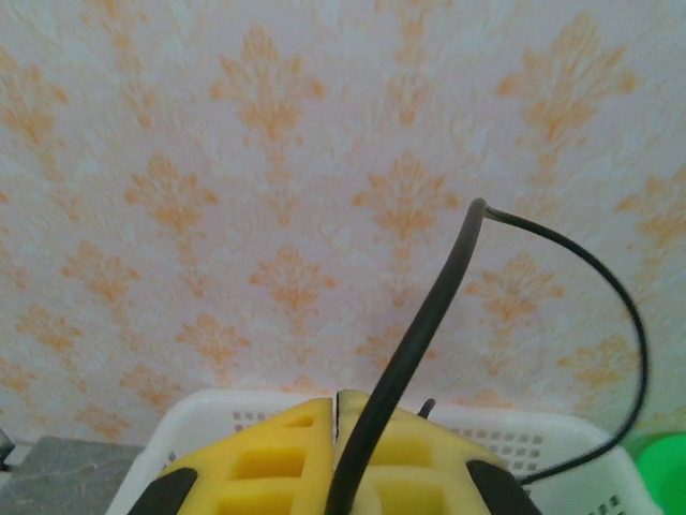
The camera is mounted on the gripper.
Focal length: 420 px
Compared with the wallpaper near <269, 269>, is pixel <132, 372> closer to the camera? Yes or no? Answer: no
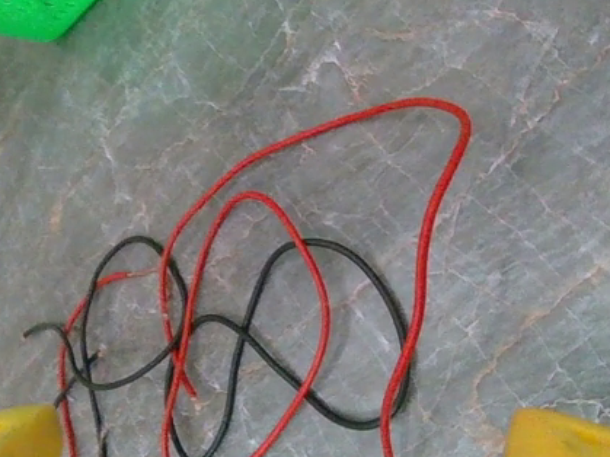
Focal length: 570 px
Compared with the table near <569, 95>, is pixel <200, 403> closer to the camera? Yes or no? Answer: no
